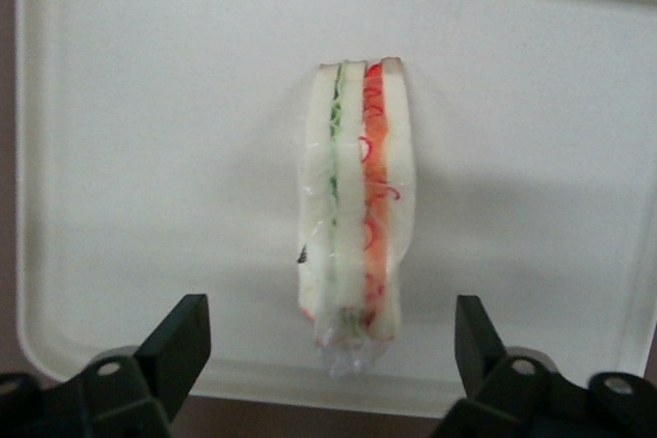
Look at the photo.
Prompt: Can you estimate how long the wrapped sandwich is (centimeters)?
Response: 15.6

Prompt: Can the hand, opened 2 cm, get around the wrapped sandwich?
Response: nope

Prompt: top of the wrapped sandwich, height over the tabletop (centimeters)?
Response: 7.3

